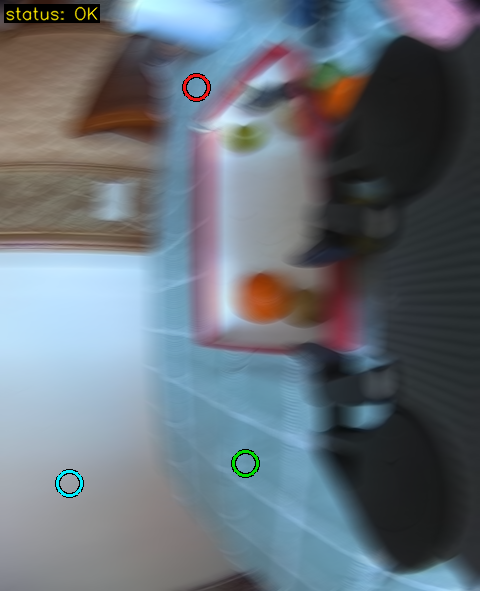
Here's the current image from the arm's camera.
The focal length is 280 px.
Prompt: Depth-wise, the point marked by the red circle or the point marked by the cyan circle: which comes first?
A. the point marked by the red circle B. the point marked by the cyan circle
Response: A

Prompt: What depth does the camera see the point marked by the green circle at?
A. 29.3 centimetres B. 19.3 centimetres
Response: A

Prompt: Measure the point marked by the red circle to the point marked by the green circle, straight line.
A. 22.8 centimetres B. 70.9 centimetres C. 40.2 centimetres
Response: B

